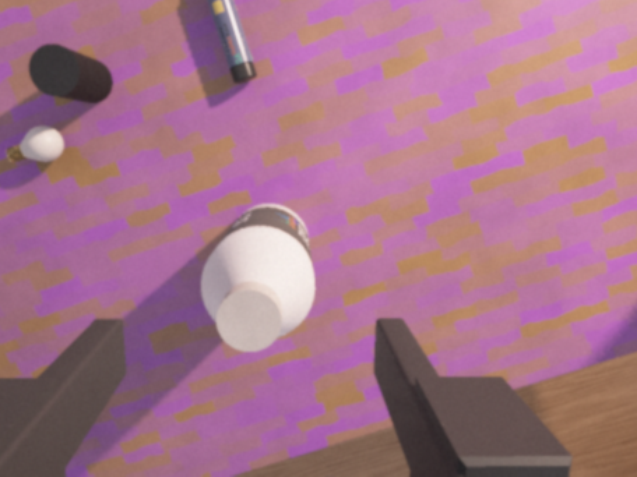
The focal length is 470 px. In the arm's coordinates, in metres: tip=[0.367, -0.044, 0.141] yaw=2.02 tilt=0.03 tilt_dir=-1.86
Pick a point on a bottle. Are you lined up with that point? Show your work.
Bottle: pixel (260, 272)
Going straight down, the gripper lands at: (268, 262)
Gap right in the image ≈ -0.004 m
Gap up in the image ≈ -0.003 m
Image right, in the arm's axes = (cos(yaw), sin(yaw)) = (cos(2.02), sin(2.02)) = (-0.434, 0.901)
Image up, in the arm's axes = (-sin(yaw), cos(yaw)) = (-0.901, -0.434)
Move = gap right × image right + gap up × image up = -0.004 × (-0.434, 0.901) + (-0.003) × (-0.901, -0.434) = (0.004, -0.002) m
Goal = tip + move = (0.367, -0.044) + (0.004, -0.002) = (0.371, -0.046) m
Distance to move = √(0.004² + (-0.002)²) = 0.004 m
Lined up (within 0.02 m)? 0.004 < 0.02, so yes
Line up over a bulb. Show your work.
Bulb: pixel (38, 145)
Going straight down, the gripper lands at: (268, 262)
Gap right in the image ≈ -0.173 m
Gap up in the image ≈ 0.059 m
Image right, in the arm's axes = (cos(yaw), sin(yaw)) = (cos(2.02), sin(2.02)) = (-0.434, 0.901)
Image up, in the arm's axes = (-sin(yaw), cos(yaw)) = (-0.901, -0.434)
Move = gap right × image right + gap up × image up = -0.173 × (-0.434, 0.901) + 0.059 × (-0.901, -0.434) = (0.022, -0.181) m
Goal = tip + move = (0.367, -0.044) + (0.022, -0.181) = (0.389, -0.225) m
Distance to move = √(0.022² + (-0.181)²) = 0.182 m
Lined up to begin with (within 0.02 m)? 0.182 ≥ 0.02, so no
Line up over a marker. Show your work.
Marker: pixel (229, 28)
Going straight down, the gripper lands at: (268, 262)
Gap right in the image ≈ -0.032 m
Gap up in the image ≈ 0.140 m
Image right, in the arm's axes = (cos(yaw), sin(yaw)) = (cos(2.02), sin(2.02)) = (-0.434, 0.901)
Image up, in the arm's axes = (-sin(yaw), cos(yaw)) = (-0.901, -0.434)
Move = gap right × image right + gap up × image up = -0.032 × (-0.434, 0.901) + 0.140 × (-0.901, -0.434) = (-0.112, -0.090) m
Goal = tip + move = (0.367, -0.044) + (-0.112, -0.090) = (0.255, -0.134) m
Distance to move = √((-0.112)² + (-0.090)²) = 0.144 m
Lined up to begin with (within 0.02 m)? 0.144 ≥ 0.02, so no
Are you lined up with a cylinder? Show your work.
Cylinder: pixel (69, 74)
Going straight down, the gripper lands at: (268, 262)
Gap right in the image ≈ -0.132 m
Gap up in the image ≈ 0.105 m
Image right, in the arm's axes = (cos(yaw), sin(yaw)) = (cos(2.02), sin(2.02)) = (-0.434, 0.901)
Image up, in the arm's axes = (-sin(yaw), cos(yaw)) = (-0.901, -0.434)
Move = gap right × image right + gap up × image up = -0.132 × (-0.434, 0.901) + 0.105 × (-0.901, -0.434) = (-0.037, -0.165) m
Goal = tip + move = (0.367, -0.044) + (-0.037, -0.165) = (0.330, -0.209) m
Distance to move = √((-0.037)² + (-0.165)²) = 0.169 m
Lined up (within 0.02 m)? 0.169 ≥ 0.02, so no
